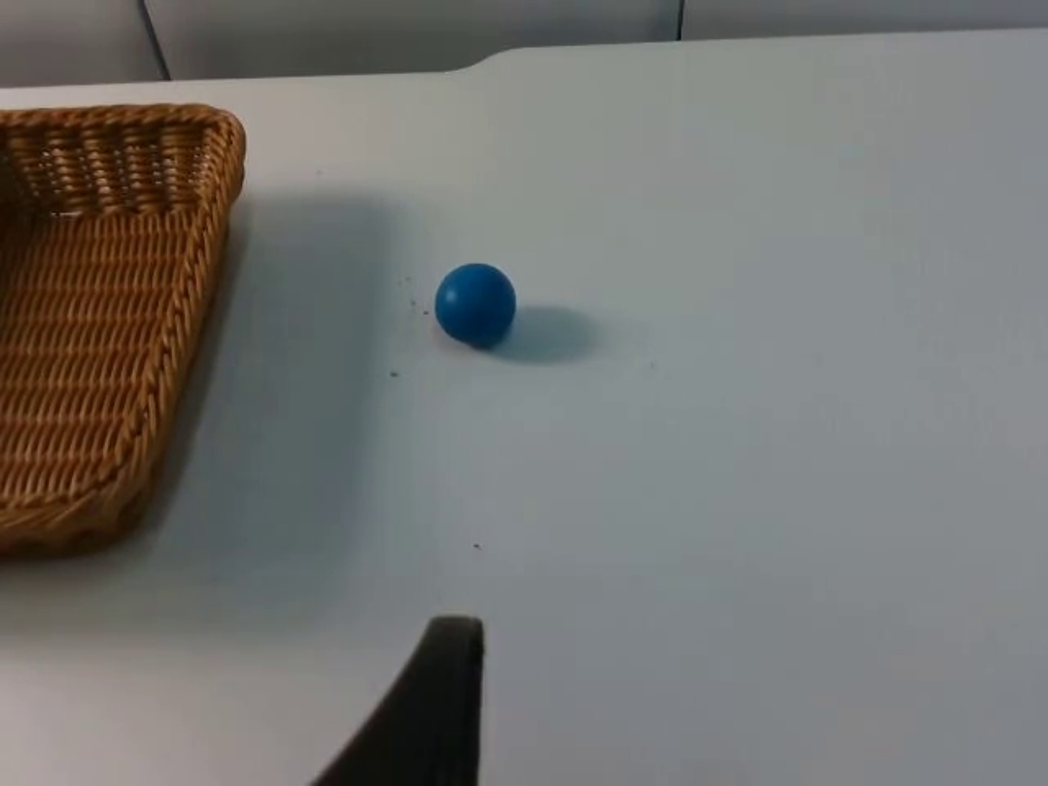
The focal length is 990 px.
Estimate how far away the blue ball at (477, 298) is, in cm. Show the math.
Real size ≈ 4.2 cm
Endpoints: (460, 341), (491, 265)
Size in pixels = √((491 - 460)² + (341 - 265)²) = 82 px
Depth = focal length · real size / size in pixels = 990 · 4.2 / 82 = 50.7 cm
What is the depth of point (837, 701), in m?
0.389
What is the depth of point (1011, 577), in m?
0.418
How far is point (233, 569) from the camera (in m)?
0.444
